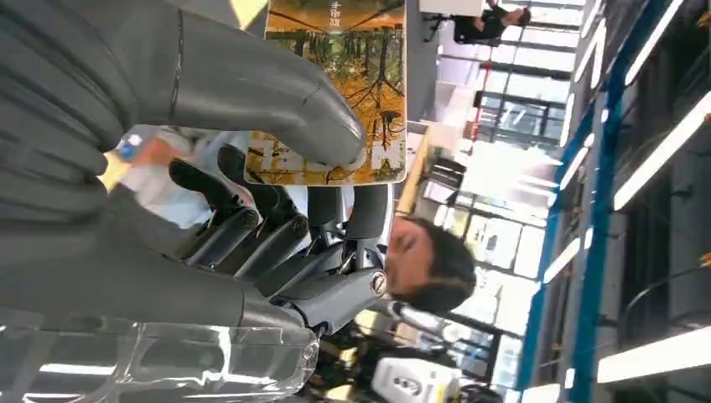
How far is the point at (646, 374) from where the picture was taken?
198 centimeters
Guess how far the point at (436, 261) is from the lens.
75 centimeters
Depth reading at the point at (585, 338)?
283 centimeters
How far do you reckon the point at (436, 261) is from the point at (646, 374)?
205 centimeters
